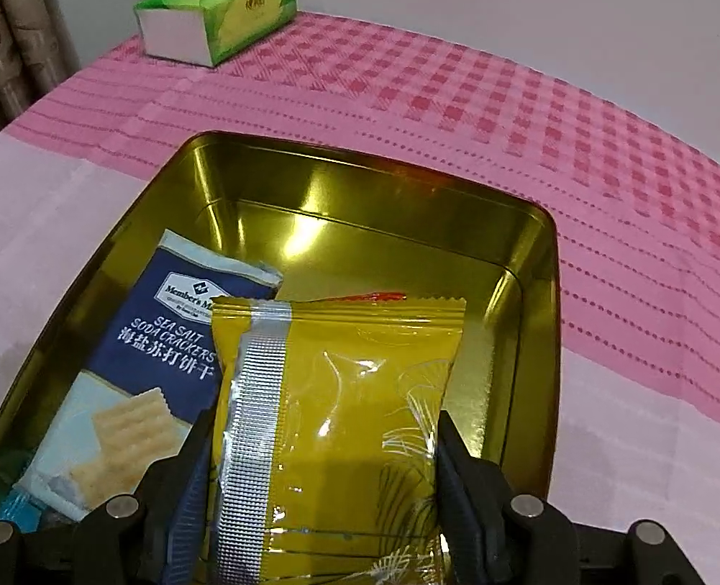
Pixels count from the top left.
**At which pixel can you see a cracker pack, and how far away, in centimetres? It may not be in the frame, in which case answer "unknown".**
154,366, 14 centimetres

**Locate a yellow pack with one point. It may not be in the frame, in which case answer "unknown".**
348,445

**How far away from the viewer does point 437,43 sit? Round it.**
38 centimetres

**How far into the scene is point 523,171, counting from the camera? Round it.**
27 centimetres

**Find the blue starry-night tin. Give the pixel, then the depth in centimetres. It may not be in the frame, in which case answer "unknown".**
unknown

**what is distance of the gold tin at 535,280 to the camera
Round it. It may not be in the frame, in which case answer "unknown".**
18 centimetres

